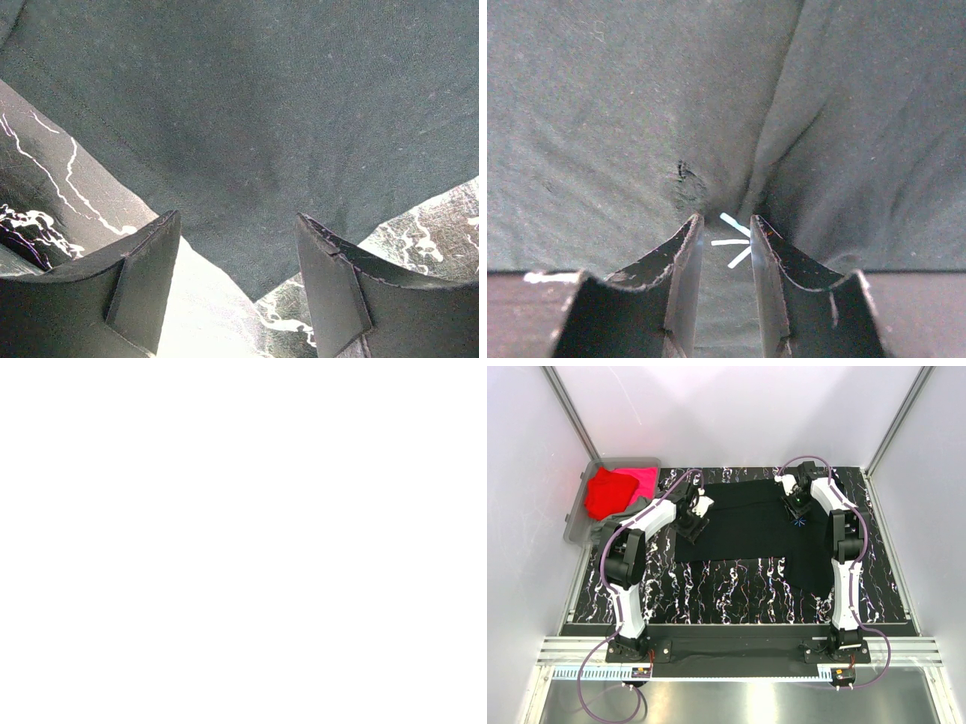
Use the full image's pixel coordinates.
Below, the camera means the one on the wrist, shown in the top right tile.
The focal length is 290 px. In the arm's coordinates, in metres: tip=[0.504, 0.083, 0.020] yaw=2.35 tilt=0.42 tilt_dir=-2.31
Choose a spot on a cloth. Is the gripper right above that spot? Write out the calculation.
Cloth: at (600, 111)
Going straight down, the gripper lands at: (726, 212)
Offset right in the picture ~ -0.058 m
Offset up in the picture ~ 0.053 m
Picture right, in the arm's axes = (cos(yaw), sin(yaw)) = (cos(2.35), sin(2.35)) = (-0.703, 0.711)
Picture up, in the arm's axes = (-sin(yaw), cos(yaw)) = (-0.711, -0.703)
Move = offset right * picture right + offset up * picture up = -0.058 * (-0.703, 0.711) + 0.053 * (-0.711, -0.703) = (0.003, -0.078) m
Goal = tip + move = (0.504, 0.083) + (0.003, -0.078) = (0.507, 0.005) m
Distance to move = sqrt(0.003**2 + (-0.078)**2) = 0.078 m
Lined up (within 0.02 m)? 0.078 >= 0.02, so no
